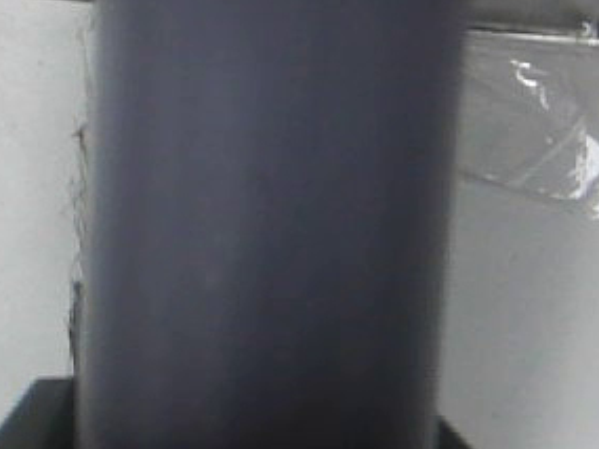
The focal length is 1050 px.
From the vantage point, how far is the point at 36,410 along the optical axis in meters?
0.105

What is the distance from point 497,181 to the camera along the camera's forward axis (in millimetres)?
183

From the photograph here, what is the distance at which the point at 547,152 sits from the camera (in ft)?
0.596

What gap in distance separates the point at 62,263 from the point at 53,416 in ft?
0.285

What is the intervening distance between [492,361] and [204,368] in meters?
0.119

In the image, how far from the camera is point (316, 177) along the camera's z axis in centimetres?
8.0

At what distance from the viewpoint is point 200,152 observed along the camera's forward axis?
0.079 m

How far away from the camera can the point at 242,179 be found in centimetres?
7.9

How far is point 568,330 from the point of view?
7.51 inches

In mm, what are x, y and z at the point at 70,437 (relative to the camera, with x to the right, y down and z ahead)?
(-22, 20, 99)

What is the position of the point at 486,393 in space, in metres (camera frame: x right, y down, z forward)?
(0.033, 0.030, 0.194)

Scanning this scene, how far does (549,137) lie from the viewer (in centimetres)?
18.1

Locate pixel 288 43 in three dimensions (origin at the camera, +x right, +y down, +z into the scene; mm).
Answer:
(-1, -14, 78)

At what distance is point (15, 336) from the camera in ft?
0.623

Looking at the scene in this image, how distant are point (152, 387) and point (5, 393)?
0.121 metres

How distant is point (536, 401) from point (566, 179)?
0.134 ft

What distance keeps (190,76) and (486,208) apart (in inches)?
4.47
